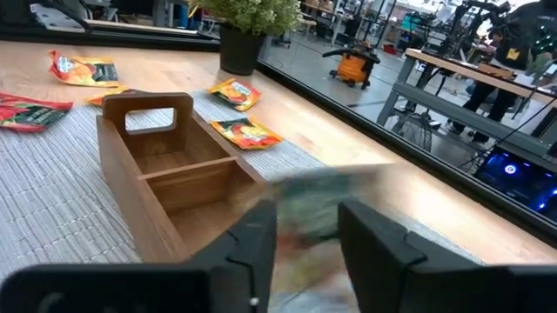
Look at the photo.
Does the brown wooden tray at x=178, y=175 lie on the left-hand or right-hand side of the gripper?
Left
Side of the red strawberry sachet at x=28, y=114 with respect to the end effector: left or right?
Left
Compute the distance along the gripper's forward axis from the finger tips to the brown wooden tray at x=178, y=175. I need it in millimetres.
73 millimetres
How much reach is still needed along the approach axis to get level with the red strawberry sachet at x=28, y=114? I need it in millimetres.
163 millimetres
